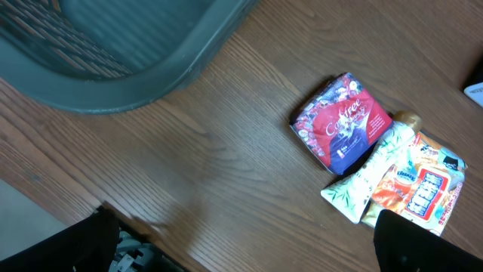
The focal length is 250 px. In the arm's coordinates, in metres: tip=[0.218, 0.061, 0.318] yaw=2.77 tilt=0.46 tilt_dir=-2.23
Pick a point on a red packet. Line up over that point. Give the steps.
Red packet: at (343, 124)
Where the gripper would land: (215, 153)
Offset right in the picture ≈ 0.197 m
Offset up in the picture ≈ 0.050 m
Picture right, in the arm's axes = (cos(yaw), sin(yaw)) = (cos(2.77), sin(2.77)) = (-0.932, 0.363)
Picture up, in the arm's axes = (-sin(yaw), cos(yaw)) = (-0.363, -0.932)
Move = offset right · picture right + offset up · picture up = 0.197 · (-0.932, 0.363) + 0.050 · (-0.363, -0.932) = (-0.202, 0.025) m
Target = tip + move = (0.218, 0.061) + (-0.202, 0.025) = (0.016, 0.086) m
Length of the move = √((-0.202)² + 0.025²) = 0.204 m
Lined up before moving (within 0.02 m)? 0.204 ≥ 0.02, so no
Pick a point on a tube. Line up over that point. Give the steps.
Tube: at (374, 177)
Where the gripper would land: (215, 153)
Offset right in the picture ≈ 0.262 m
Offset up in the picture ≈ -0.039 m
Picture right, in the arm's axes = (cos(yaw), sin(yaw)) = (cos(2.77), sin(2.77)) = (-0.932, 0.363)
Picture up, in the arm's axes = (-sin(yaw), cos(yaw)) = (-0.363, -0.932)
Move = offset right · picture right + offset up · picture up = 0.262 · (-0.932, 0.363) + (-0.039) · (-0.363, -0.932) = (-0.230, 0.131) m
Target = tip + move = (0.218, 0.061) + (-0.230, 0.131) = (-0.012, 0.192) m
Length of the move = √((-0.230)² + 0.131²) = 0.265 m
Lined up before moving (within 0.02 m)? 0.265 ≥ 0.02, so no
